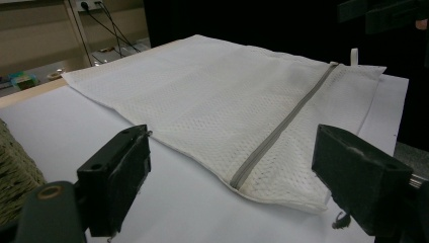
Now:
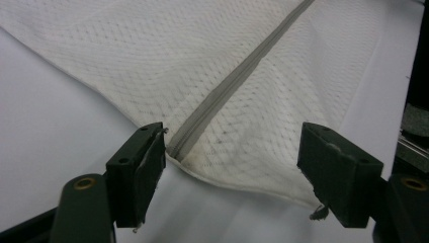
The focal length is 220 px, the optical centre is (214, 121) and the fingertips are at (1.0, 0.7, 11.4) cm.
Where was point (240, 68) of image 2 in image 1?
[268, 138]
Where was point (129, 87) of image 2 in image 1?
[206, 152]
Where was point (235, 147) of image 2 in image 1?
[269, 180]
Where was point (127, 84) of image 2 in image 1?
[205, 151]
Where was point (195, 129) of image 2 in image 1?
[245, 172]
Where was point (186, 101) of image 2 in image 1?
[238, 158]
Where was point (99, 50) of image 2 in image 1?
[186, 134]
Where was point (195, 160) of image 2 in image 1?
[247, 188]
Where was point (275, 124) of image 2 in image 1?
[293, 168]
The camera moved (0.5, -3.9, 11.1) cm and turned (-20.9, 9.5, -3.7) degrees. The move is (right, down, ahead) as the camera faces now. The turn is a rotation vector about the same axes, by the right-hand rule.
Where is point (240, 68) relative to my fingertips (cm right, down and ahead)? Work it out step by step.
In image 1: (268, 138)
Lens distortion: small
With the camera's turn undone = (268, 138) rotated by (20.9, -9.5, 3.7) degrees = (233, 59)
Disparity in y = 59 − 68 = -9 px, too small to triangulate
Depth ≈ 19.0 cm
Right of the camera = (x − centre x) × depth ÷ focal length = (240 − 214) × 19.0 ÷ 220 = 2.2 cm
Down from the camera = (y − centre y) × depth ÷ focal length = (68 − 121) × 19.0 ÷ 220 = -4.6 cm
From the fingertips = (right, down, depth) − fingertips = (2.2, -4.6, 19.0) − (1.0, 0.7, 11.4) = (1.2, -5.3, 7.6) cm
Between the fingers? no
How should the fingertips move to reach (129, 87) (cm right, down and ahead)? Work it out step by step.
In image 1: (206, 152)
Lens distortion: small
With the camera's turn undone = (206, 152) rotated by (20.9, -9.5, 3.7) degrees = (169, 69)
Disparity in x = 169 − 129 = 40 px
Pixels from centre = 169 − 214 = -45 px
Depth = (focal length × move right − pixels from centre × move ahead) ÷ disparity = (220 × 0.5 − (-45) × 11.1) ÷ 40 = (110 − (-499.5)) ÷ 40 = 609.5 ÷ 40 = 15.2 cm
Right of the camera = (x − centre x) × depth ÷ focal length = (129 − 214) × 15.2 ÷ 220 = -5.9 cm
Down from the camera = (y − centre y) × depth ÷ focal length = (87 − 121) × 15.2 ÷ 220 = -2.3 cm
From the fingertips = (right, down, depth) − fingertips = (-5.9, -2.3, 15.2) − (1.0, 0.7, 11.4) = (-6.9, -3.0, 3.8) cm
Between the fingers? no
